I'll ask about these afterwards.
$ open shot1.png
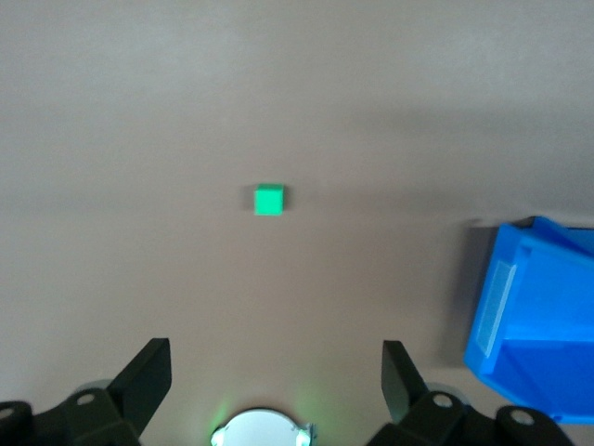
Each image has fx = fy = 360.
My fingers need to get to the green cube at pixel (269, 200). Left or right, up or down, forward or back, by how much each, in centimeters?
The end effector reaches the green cube at pixel (269, 200) with its fingertips after moving 3.0 cm to the left, 7.0 cm up and 32.2 cm forward.

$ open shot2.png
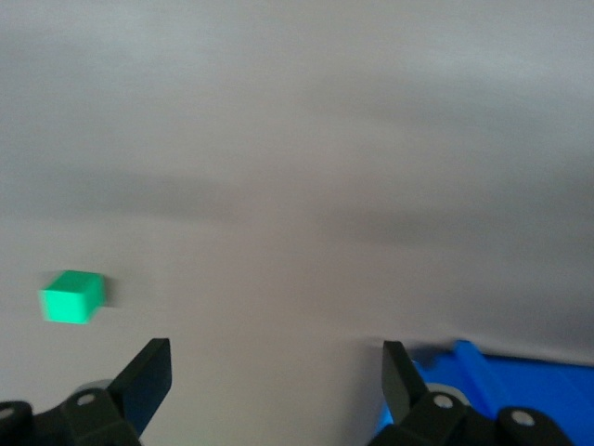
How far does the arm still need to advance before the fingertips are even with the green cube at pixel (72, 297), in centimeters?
The remaining forward travel before the fingers are even with the green cube at pixel (72, 297) is 15.7 cm.

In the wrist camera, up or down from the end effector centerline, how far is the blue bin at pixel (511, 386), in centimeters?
In the eye-in-hand camera, the up/down gap between the gripper's aim and the blue bin at pixel (511, 386) is 10.8 cm down.

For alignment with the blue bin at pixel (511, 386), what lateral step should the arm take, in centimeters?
The lateral shift required before the jaws line up with the blue bin at pixel (511, 386) is 21.4 cm to the right.

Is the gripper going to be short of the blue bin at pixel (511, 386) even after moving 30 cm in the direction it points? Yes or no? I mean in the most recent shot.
No

